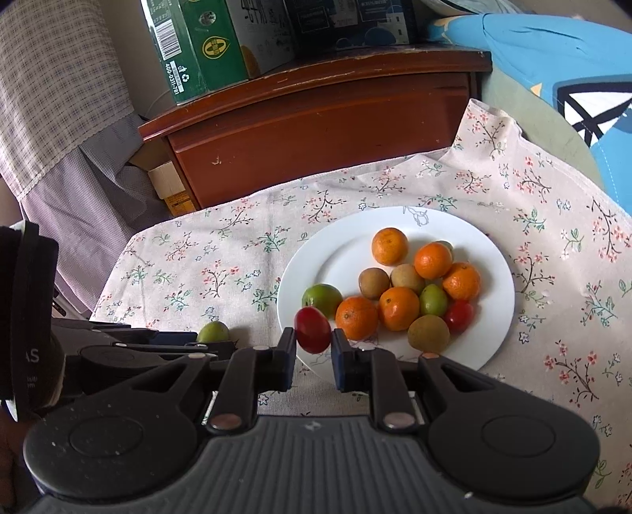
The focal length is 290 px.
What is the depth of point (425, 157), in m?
0.365
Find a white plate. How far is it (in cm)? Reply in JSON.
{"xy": [316, 273], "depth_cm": 27.5}
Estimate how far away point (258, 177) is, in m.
0.411
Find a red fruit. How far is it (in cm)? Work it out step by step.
Position in the image: (312, 330)
Edges: (305, 306), (319, 353)
Size in the image = √((319 − 305)² + (353 − 306)²) = 49 px
Physical size ≈ 2.4 cm
Depth = focal length × physical size ÷ size in the image = 290 × 2.4 ÷ 49 = 14.2 cm
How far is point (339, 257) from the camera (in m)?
0.285
